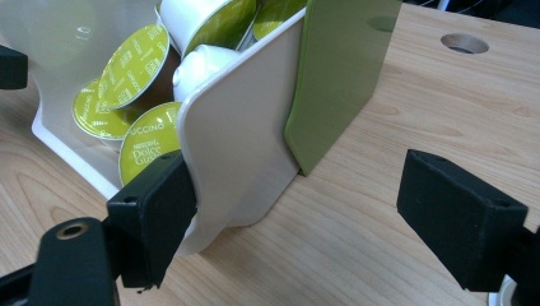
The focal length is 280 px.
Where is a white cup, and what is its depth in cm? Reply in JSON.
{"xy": [209, 58], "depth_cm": 12.8}
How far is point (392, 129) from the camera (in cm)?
22.7
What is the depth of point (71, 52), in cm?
16.2
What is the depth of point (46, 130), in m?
0.151
